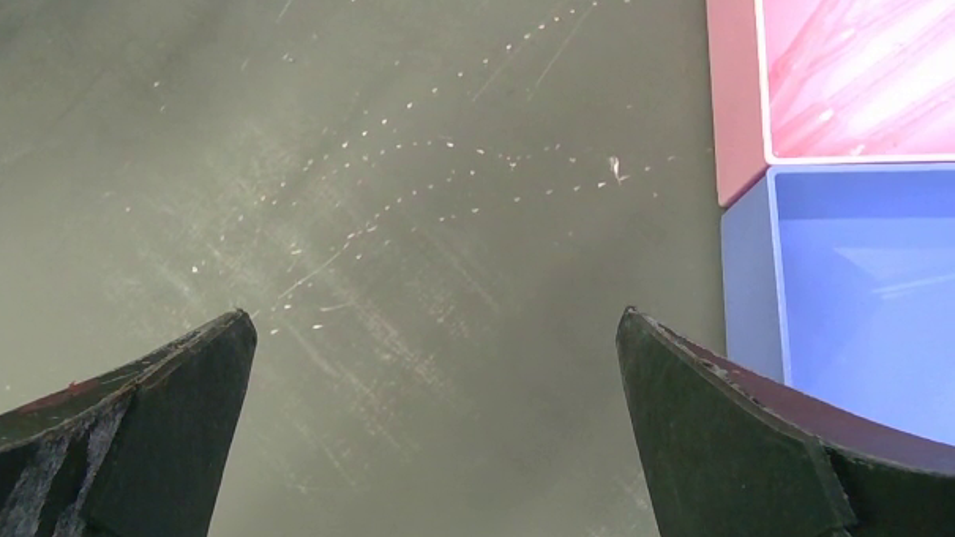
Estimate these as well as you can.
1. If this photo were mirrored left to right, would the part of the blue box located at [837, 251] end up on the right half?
no
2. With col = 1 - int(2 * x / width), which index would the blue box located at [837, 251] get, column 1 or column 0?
column 0
